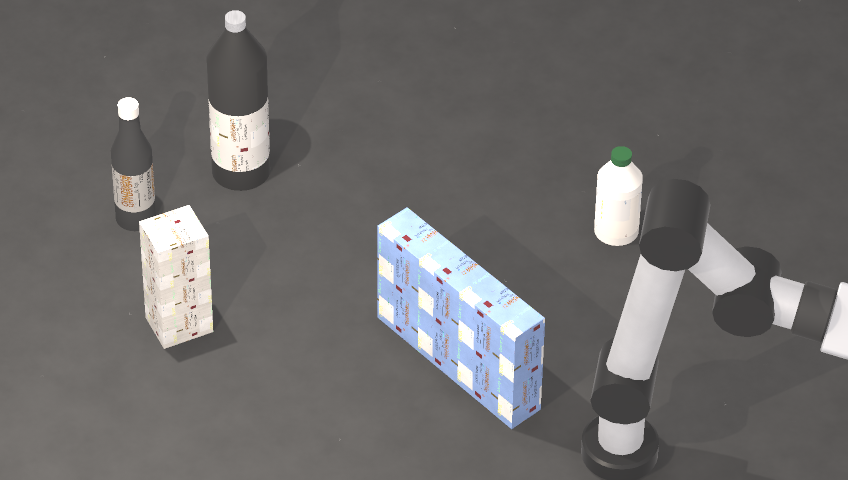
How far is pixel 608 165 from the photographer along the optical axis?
5226 millimetres

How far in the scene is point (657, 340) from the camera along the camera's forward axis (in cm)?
480.6

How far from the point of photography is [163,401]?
507.8 centimetres

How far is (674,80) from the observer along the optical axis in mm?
5548

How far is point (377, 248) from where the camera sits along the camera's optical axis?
509.0cm

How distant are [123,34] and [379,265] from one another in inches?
28.99

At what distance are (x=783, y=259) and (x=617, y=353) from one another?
534mm

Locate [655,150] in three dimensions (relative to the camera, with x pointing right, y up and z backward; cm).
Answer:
(35.1, 13.6, -544.0)

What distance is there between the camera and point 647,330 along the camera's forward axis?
4.78 m

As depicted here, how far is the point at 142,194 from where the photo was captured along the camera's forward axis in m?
5.26

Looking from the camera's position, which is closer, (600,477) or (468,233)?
(600,477)

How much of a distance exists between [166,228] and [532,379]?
1.823 feet

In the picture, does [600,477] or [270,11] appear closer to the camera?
[600,477]

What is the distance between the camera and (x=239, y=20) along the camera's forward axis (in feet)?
16.98

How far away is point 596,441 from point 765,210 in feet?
1.83

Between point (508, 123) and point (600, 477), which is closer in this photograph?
point (600, 477)

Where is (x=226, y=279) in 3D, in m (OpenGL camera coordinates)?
(-0.289, -0.058, -5.245)
